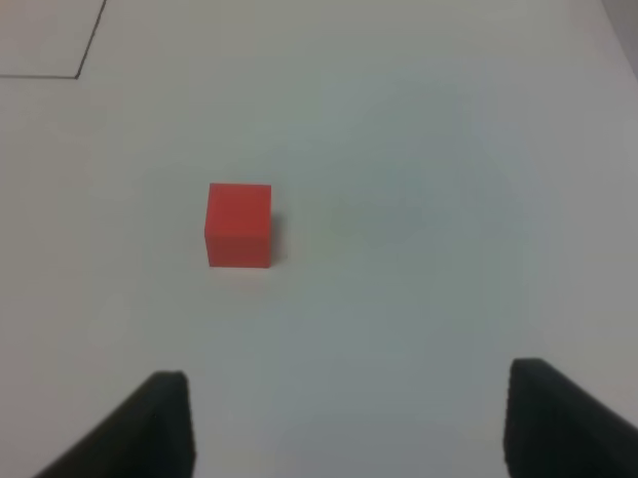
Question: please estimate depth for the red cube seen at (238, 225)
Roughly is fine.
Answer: 15 in.

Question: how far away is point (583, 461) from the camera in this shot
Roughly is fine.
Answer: 4 in.

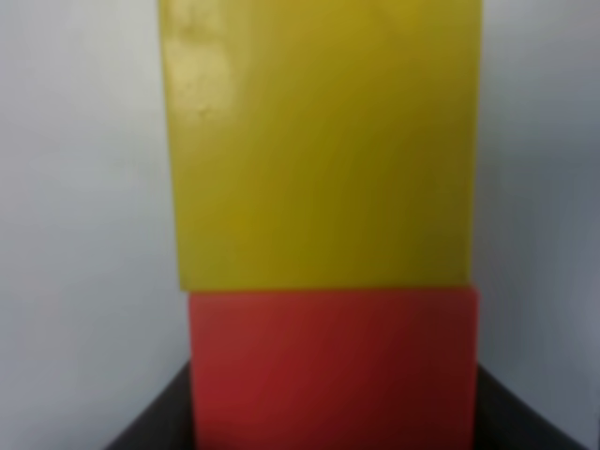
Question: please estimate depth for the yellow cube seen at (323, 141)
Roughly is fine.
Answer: 3 in.

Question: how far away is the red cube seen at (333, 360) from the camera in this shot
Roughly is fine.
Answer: 3 in.

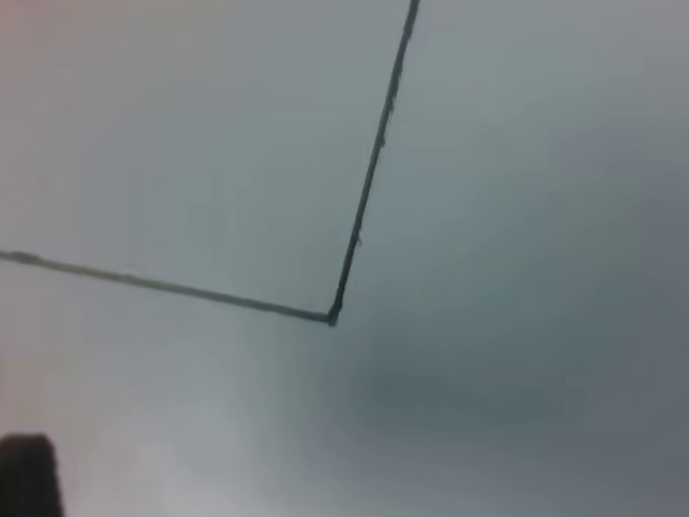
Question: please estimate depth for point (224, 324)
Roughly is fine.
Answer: 10 in.

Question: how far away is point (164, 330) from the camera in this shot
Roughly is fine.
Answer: 10 in.

